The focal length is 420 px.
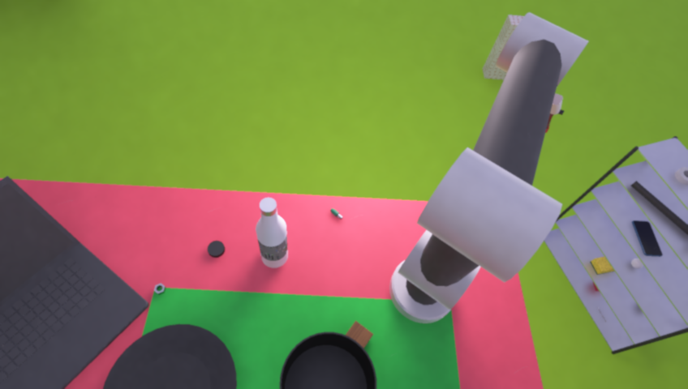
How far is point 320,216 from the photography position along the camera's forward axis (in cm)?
100.5

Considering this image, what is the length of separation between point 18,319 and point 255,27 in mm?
2210

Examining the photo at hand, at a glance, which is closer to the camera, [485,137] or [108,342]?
[485,137]

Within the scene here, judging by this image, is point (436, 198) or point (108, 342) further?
point (108, 342)

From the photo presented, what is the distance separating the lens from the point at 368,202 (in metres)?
1.04

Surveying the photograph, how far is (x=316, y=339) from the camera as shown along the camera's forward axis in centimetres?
79.7

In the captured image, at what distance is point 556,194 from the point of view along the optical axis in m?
2.15

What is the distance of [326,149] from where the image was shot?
216.2 centimetres

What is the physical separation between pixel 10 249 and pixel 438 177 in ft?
5.75

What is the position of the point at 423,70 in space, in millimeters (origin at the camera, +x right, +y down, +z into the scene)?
(486, -757, 2540)

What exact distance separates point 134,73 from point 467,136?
1.88 metres

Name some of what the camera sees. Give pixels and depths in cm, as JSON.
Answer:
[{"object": "cap", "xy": [216, 249], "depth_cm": 92.7}, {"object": "bottle", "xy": [272, 235], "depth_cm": 80.1}]

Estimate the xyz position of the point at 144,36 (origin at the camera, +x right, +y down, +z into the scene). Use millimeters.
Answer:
(-1184, -934, 2473)

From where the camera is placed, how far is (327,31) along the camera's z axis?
2.65 meters

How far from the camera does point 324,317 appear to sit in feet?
2.89

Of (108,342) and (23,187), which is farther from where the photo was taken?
(23,187)

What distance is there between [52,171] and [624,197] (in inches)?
98.18

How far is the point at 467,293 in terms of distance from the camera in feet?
3.08
